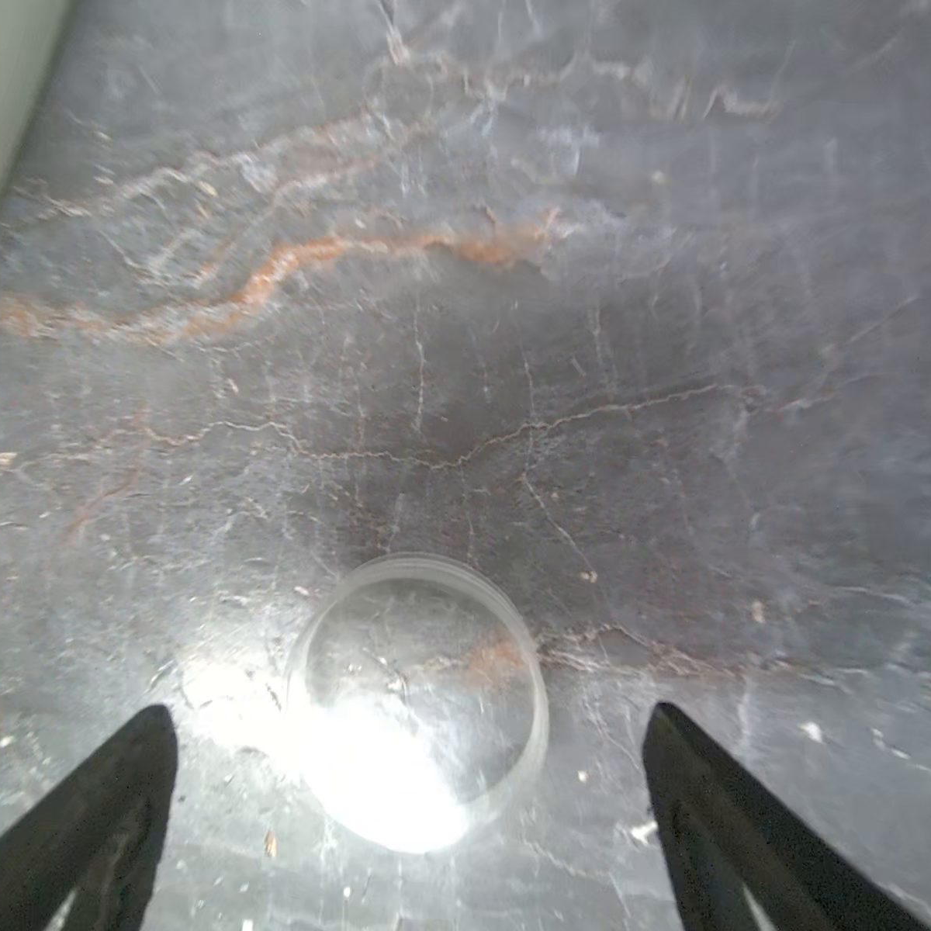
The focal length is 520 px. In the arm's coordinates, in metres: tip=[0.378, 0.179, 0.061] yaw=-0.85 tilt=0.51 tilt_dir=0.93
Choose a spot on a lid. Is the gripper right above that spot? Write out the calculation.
Lid: pixel (404, 636)
Spot straight below the gripper: (434, 660)
Offset right in the image ~ -0.008 m
Offset up in the image ~ 0.006 m
Image right, in the arm's axes = (cos(yaw), sin(yaw)) = (cos(-0.85), sin(-0.85)) = (0.660, -0.751)
Image up, in the arm's axes = (-sin(yaw), cos(yaw)) = (0.751, 0.660)
Move = offset right * image right + offset up * image up = -0.008 * (0.660, -0.751) + 0.006 * (0.751, 0.660) = (-0.001, 0.010) m
New position = tip + move = (0.378, 0.179) + (-0.001, 0.010) = (0.377, 0.189) m
Length of the move = sqrt((-0.001)**2 + 0.010**2) = 0.010 m
Lined up (within 0.02 m)? 0.010 < 0.02, so yes
